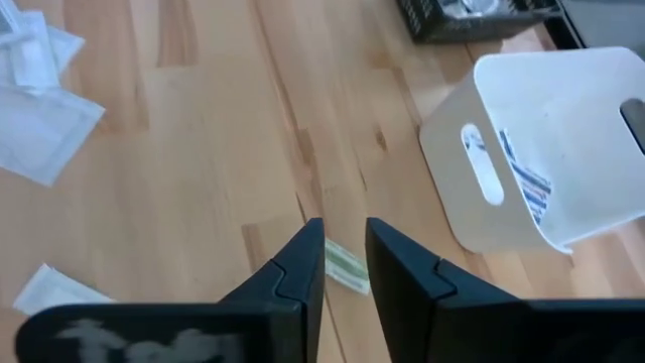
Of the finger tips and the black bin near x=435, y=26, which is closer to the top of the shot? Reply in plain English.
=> The black bin near x=435, y=26 is closer to the top edge than the finger tips.
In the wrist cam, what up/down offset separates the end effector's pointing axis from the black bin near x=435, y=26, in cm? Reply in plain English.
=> Moving 8.0 cm up aligns it.
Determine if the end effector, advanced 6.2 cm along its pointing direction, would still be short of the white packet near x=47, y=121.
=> Yep
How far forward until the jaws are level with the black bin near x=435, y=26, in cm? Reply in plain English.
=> About 22.1 cm, forward only.
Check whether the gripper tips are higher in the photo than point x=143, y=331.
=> Yep.
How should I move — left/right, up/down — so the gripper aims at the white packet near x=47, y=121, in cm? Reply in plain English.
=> Needs 18.5 cm to the left and 1.7 cm up to point at the white packet near x=47, y=121.
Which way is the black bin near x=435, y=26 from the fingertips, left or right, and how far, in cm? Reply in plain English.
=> Something like 9.0 cm to the right.
